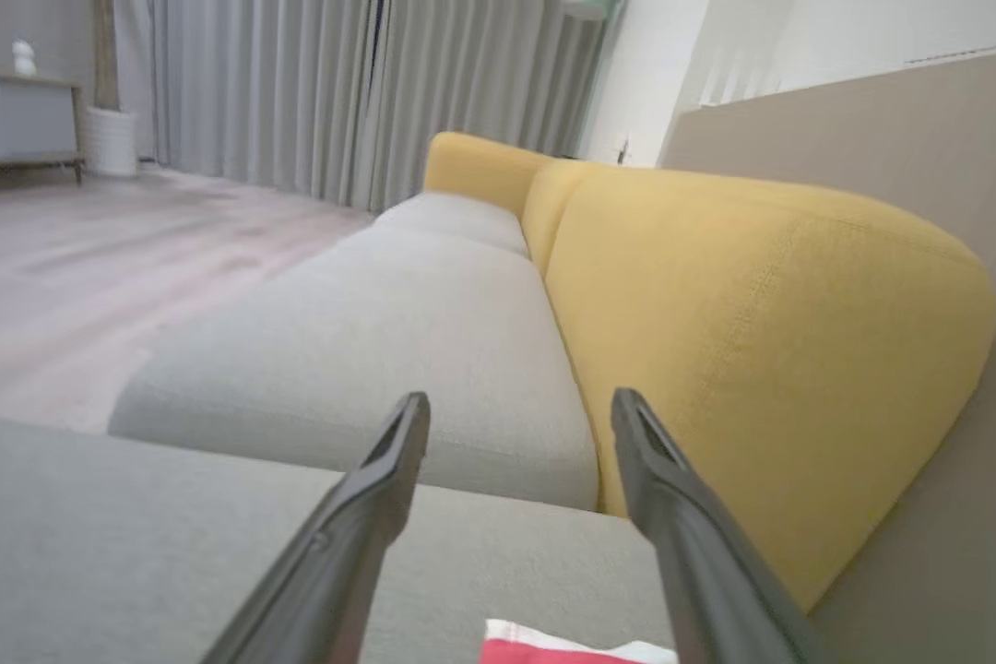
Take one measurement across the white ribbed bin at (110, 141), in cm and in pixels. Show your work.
Actual size ≈ 33.3 cm
Opposite edges: (110, 111), (110, 174)
Size in the image = 174 − 111 = 63 px
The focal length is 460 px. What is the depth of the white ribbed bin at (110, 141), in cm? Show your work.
Depth = focal length × actual size / size in the image = 460 × 33.3 / 63 = 243.1 cm
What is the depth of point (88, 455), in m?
0.316
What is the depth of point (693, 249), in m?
0.505
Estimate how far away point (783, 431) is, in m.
0.443
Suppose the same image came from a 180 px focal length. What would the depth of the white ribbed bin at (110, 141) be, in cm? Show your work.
Depth = focal length × actual size / size in the image = 180 × 33.3 / 63 = 95.1 cm
